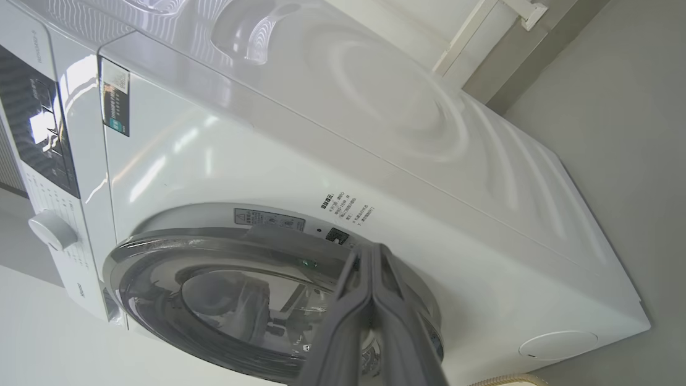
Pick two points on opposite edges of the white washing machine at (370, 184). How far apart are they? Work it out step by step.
Actual size ≈ 84.7 cm
Opposite edges: (26, 184), (573, 184)
Size in the image = 573 - 26 = 547 px
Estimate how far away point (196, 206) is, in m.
0.31
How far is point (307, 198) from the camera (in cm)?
28.0
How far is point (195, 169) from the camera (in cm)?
27.7
